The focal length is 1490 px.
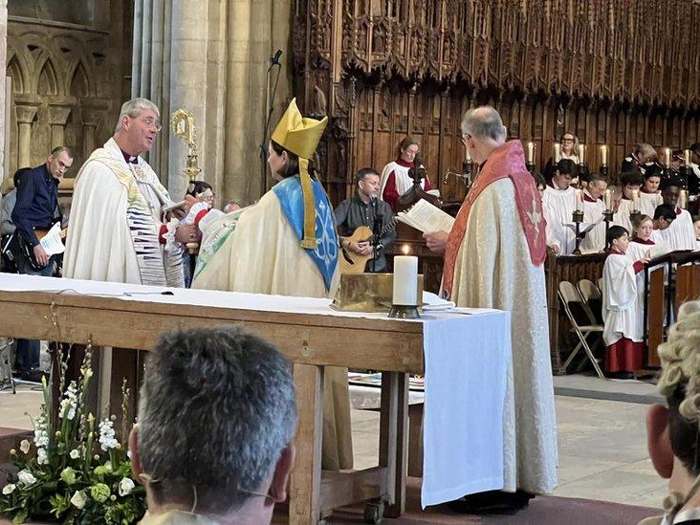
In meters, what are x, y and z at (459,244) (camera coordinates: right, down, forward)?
(0.49, -0.08, 6.72)

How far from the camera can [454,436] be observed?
5.73 metres

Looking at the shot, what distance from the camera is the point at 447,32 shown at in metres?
15.4

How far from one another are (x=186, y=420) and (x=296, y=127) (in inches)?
187

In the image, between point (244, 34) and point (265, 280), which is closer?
point (265, 280)

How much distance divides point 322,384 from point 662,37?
1491 cm

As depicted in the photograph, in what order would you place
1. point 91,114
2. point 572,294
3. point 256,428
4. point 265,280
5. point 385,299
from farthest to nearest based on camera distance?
point 91,114, point 572,294, point 265,280, point 385,299, point 256,428

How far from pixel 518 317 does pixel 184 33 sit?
7.95 m

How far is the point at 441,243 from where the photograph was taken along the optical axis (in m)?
6.90

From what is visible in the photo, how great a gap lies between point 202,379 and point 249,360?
8 cm

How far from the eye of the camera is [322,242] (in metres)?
6.94

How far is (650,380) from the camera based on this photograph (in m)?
12.4

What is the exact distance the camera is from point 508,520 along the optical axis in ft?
21.2

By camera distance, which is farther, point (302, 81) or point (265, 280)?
point (302, 81)

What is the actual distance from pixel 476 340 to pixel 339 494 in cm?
89

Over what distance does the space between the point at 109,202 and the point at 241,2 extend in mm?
7288

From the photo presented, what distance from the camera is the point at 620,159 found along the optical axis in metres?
19.8

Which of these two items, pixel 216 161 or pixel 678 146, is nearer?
pixel 216 161

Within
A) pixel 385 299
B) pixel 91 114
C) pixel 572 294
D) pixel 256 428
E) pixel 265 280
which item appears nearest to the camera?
pixel 256 428

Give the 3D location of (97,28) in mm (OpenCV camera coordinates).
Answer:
(-3062, -2837, 17990)

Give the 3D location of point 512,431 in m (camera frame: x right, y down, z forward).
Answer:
(0.70, 0.73, 6.42)

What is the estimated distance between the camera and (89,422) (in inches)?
238

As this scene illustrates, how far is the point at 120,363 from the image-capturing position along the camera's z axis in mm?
7091
